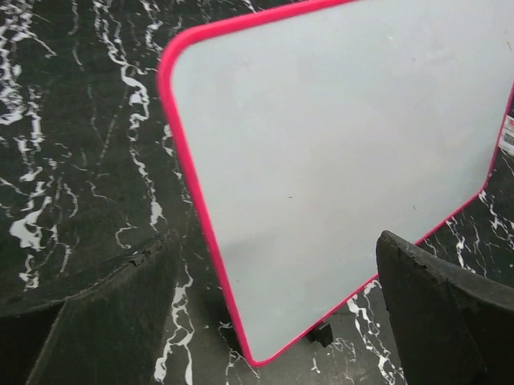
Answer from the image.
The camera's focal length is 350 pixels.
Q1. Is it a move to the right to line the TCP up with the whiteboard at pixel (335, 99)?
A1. yes

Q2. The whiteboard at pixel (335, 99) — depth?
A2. about 24 centimetres

